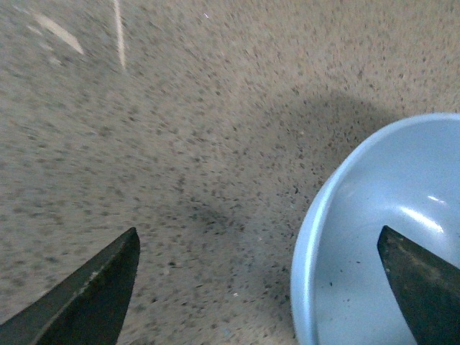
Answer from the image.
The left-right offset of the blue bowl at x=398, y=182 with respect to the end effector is 7.2 cm to the right.
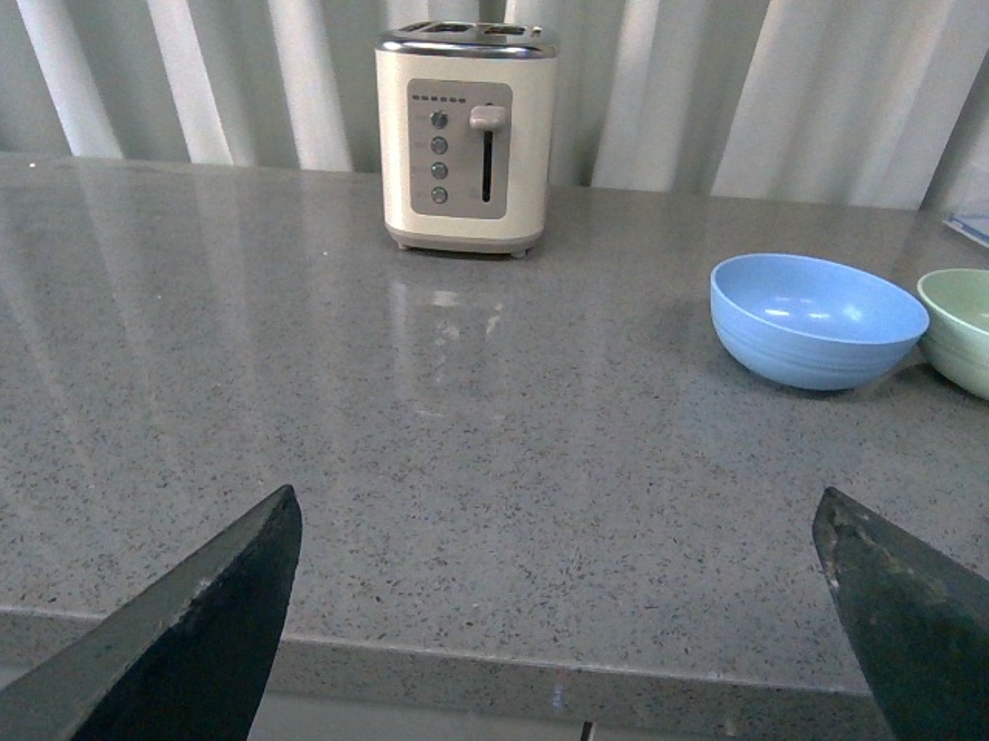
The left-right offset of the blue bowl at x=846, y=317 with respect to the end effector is 24.1 cm to the right.
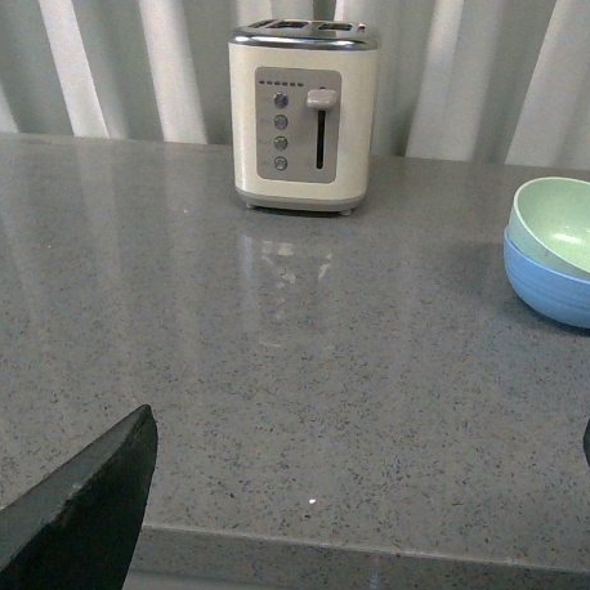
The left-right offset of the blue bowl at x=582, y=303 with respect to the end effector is 18.1 cm to the right.
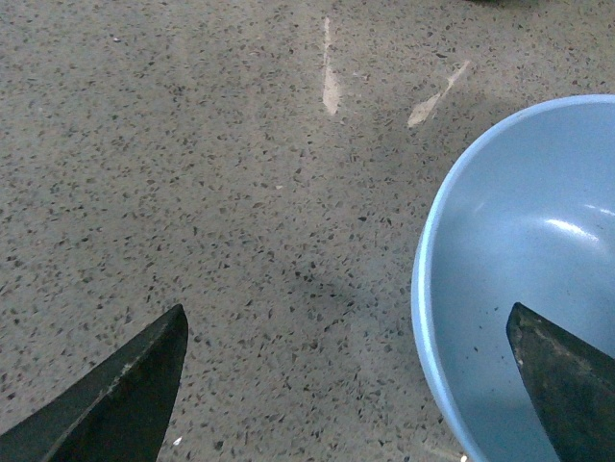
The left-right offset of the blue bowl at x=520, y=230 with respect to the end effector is 8.3 cm to the right.
